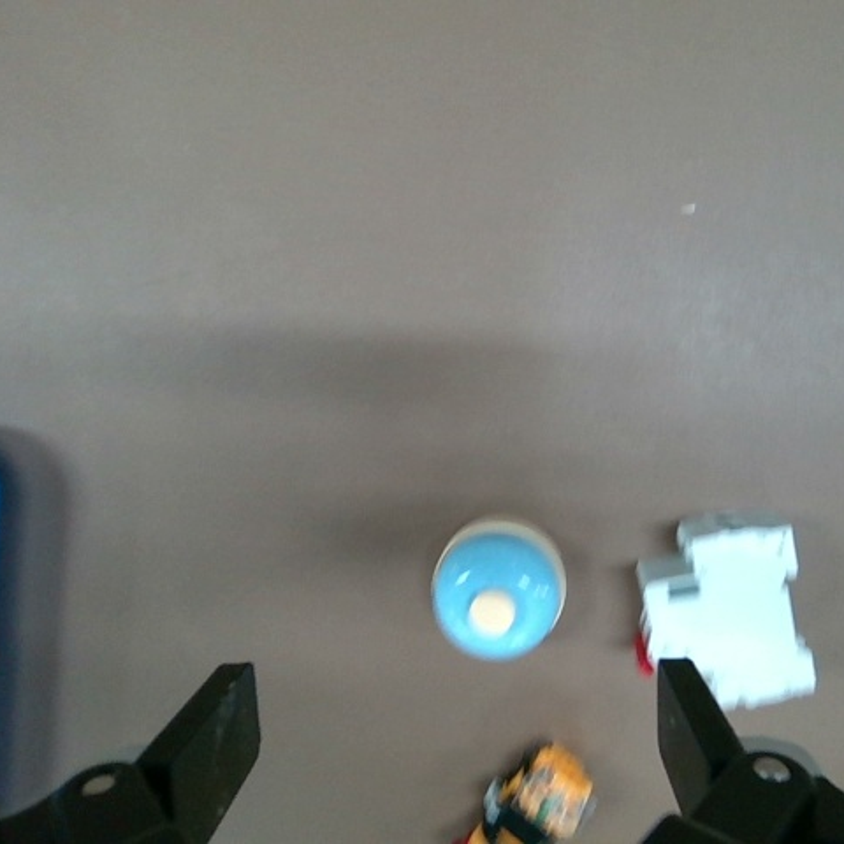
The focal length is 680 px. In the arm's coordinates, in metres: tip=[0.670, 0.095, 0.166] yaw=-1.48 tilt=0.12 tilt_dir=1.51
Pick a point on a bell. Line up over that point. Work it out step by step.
Bell: pixel (498, 589)
Where the gripper would land: (516, 512)
Offset right in the picture ≈ -0.004 m
Offset up in the picture ≈ -0.026 m
Picture right, in the arm's axes = (cos(yaw), sin(yaw)) = (cos(-1.48), sin(-1.48)) = (0.091, -0.996)
Picture up, in the arm's axes = (-sin(yaw), cos(yaw)) = (0.996, 0.091)
Move = offset right * picture right + offset up * picture up = -0.004 * (0.091, -0.996) + (-0.026) * (0.996, 0.091) = (-0.026, 0.002) m
Target = tip + move = (0.670, 0.095) + (-0.026, 0.002) = (0.644, 0.097) m
Distance to move = sqrt((-0.026)^2 + 0.002^2) = 0.026 m
Lined up to begin with (within 0.02 m)? 0.026 >= 0.02, so no
